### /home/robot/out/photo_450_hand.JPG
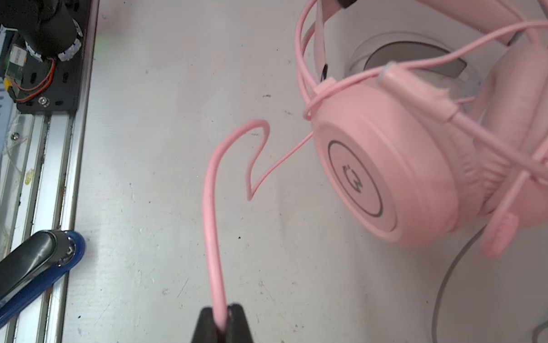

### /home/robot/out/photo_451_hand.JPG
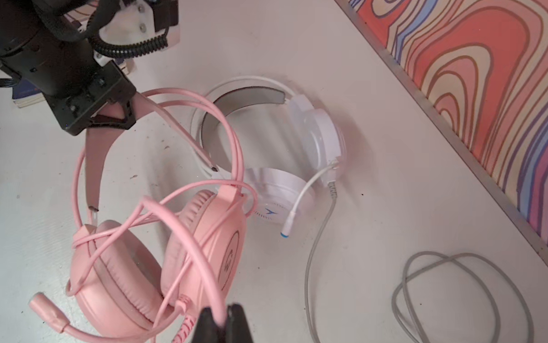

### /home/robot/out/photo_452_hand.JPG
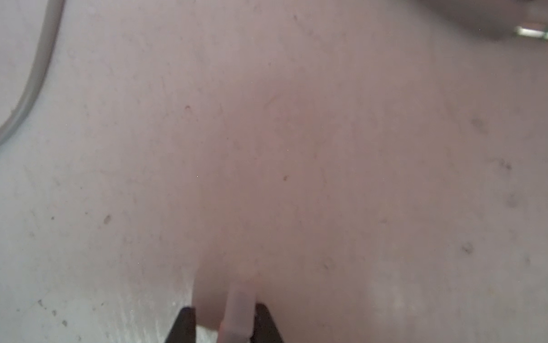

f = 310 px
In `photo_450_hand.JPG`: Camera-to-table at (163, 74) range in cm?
38.9 centimeters
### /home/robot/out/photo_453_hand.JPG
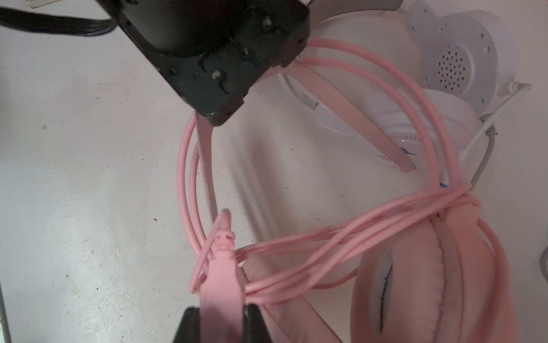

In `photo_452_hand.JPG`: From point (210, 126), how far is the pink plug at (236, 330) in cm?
5.3 centimeters
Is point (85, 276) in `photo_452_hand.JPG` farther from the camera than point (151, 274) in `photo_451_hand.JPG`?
no
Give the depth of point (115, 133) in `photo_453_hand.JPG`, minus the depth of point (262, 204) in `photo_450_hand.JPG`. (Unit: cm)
-6.4 centimeters
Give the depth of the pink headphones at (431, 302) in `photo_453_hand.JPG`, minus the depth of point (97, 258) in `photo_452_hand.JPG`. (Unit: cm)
6.4 centimeters
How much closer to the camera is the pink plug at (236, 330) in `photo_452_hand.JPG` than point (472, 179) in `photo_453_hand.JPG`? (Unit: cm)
28.2 centimeters
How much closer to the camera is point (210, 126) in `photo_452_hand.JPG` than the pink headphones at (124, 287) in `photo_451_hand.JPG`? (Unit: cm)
14.1 centimeters
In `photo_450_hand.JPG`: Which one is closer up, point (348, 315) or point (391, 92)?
point (391, 92)
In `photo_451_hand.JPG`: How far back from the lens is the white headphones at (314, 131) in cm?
40.8 centimeters
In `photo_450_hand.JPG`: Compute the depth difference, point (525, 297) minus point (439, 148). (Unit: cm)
23.7 centimeters
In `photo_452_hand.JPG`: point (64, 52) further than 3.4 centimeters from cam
yes
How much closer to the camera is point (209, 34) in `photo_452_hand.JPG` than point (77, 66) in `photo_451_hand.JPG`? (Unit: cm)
14.3 centimeters
